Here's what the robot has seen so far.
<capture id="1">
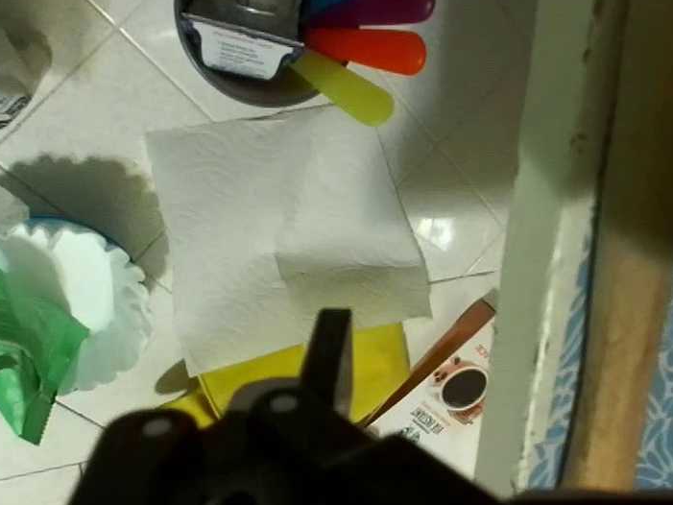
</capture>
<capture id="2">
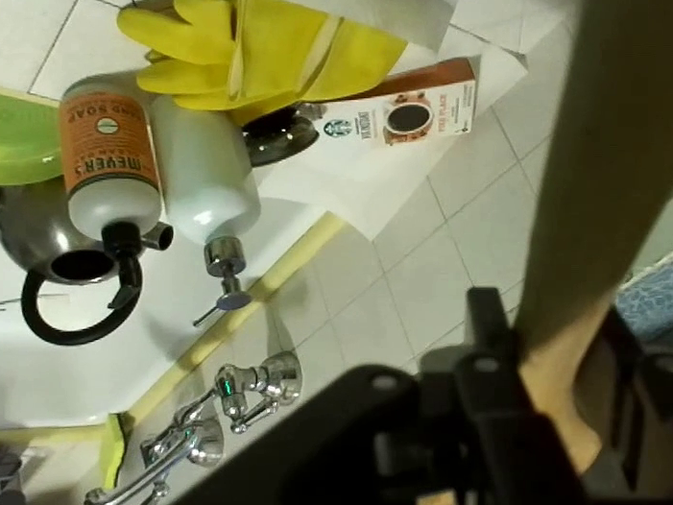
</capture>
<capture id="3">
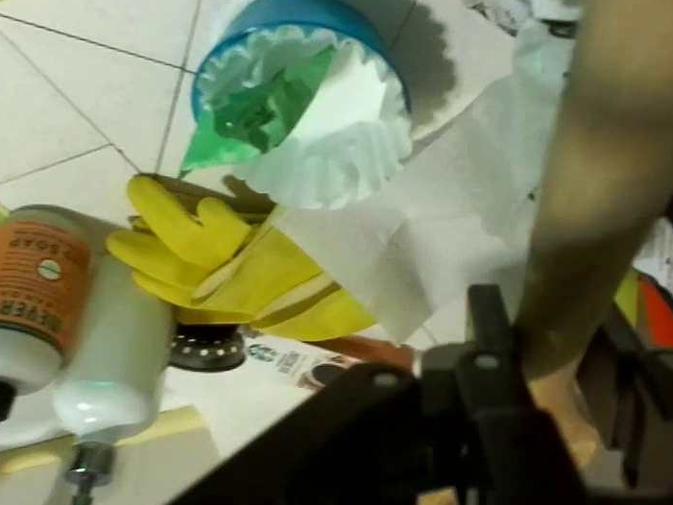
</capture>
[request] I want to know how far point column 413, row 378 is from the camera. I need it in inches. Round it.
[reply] 5 in or so.
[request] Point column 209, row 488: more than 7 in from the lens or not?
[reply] No
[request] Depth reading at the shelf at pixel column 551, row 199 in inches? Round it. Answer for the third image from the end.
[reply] Depth: 6 in.
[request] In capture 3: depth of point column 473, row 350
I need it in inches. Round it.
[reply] Estimated at 5 in.
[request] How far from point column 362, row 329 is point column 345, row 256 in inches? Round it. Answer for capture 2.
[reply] Roughly 4 in in a straight line.
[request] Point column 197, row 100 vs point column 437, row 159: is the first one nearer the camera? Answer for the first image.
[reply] Yes
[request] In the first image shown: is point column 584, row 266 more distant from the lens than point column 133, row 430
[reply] Yes
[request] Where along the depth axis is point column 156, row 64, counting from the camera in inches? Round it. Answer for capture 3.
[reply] It's 17 in away.
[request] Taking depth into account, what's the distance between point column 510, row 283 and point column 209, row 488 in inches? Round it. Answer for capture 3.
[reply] Somewhere around 21 in.
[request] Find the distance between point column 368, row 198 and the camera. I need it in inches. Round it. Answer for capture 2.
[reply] It's 32 in away.
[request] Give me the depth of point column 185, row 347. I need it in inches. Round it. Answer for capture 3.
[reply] I'd say 23 in.
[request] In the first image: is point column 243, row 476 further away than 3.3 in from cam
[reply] Yes
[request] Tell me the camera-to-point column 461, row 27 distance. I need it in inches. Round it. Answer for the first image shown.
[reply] The camera is 21 in from point column 461, row 27.
